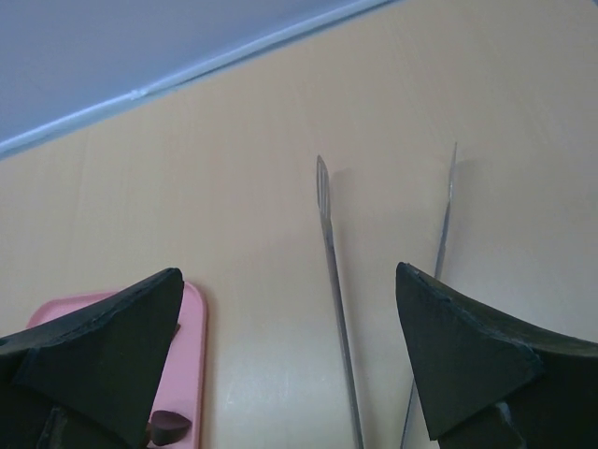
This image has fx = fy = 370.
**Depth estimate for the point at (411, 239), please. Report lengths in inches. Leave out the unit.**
12.2

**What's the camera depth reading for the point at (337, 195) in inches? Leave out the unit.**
13.7

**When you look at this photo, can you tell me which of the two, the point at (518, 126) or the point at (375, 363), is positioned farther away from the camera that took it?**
point at (518, 126)

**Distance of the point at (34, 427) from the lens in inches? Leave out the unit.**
2.7

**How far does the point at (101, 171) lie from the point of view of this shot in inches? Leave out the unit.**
18.3

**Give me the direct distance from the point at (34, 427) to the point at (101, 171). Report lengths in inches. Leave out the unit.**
18.0

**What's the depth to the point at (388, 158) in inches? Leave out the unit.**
13.7

